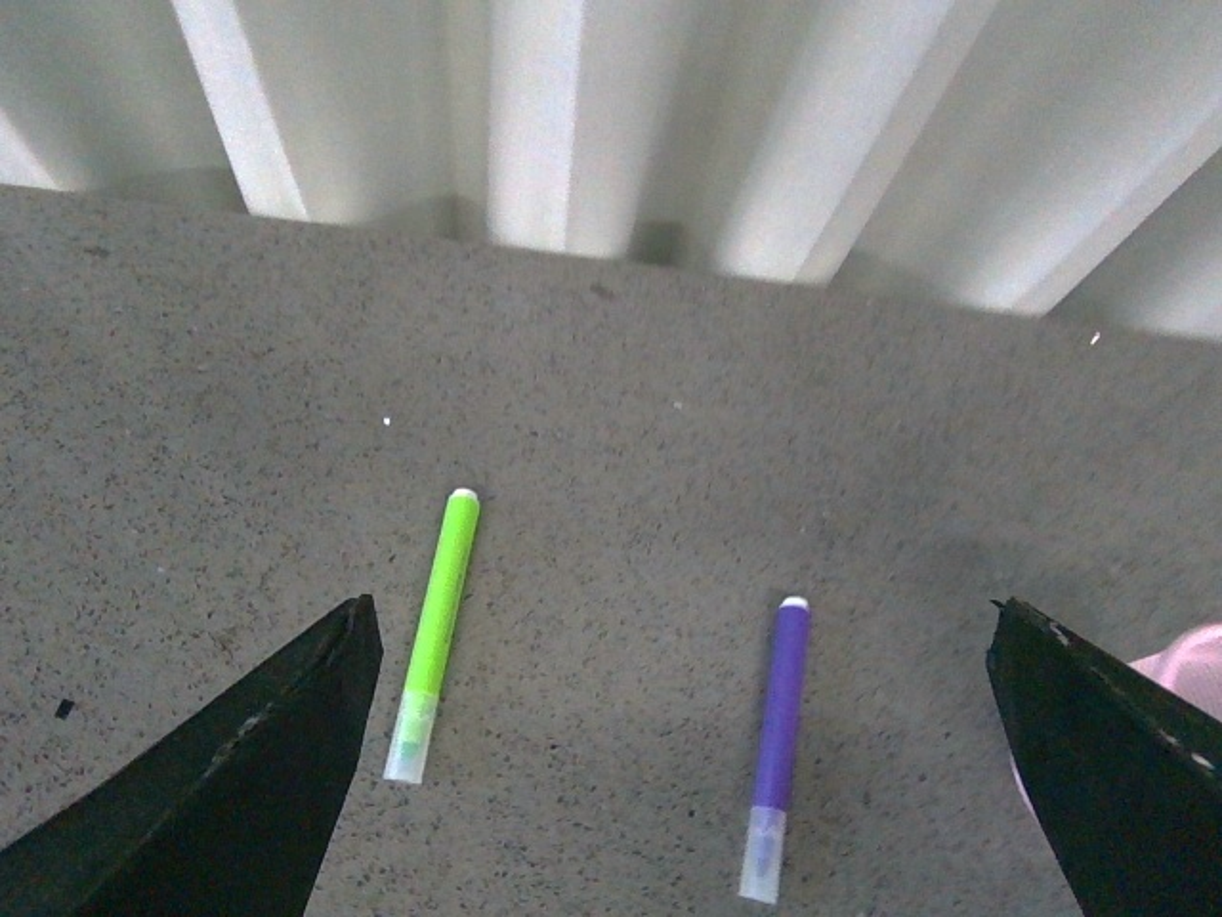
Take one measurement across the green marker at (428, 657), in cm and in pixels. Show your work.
Actual span ≈ 13.3 cm
Opposite edges: (402, 779), (464, 490)
Span in the image = √((464 − 402)² + (779 − 490)²) = 296 px
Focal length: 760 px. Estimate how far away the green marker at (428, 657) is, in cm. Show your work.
Distance from the camera = focal length × actual span ÷ span in the image = 760 × 13.3 ÷ 296 = 34.1 cm
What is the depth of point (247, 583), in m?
0.35
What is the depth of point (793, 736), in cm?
34.6
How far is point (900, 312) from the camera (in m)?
0.50
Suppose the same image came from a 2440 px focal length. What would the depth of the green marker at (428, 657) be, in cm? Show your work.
Distance from the camera = focal length × actual span ÷ span in the image = 2440 × 13.3 ÷ 296 = 109.6 cm
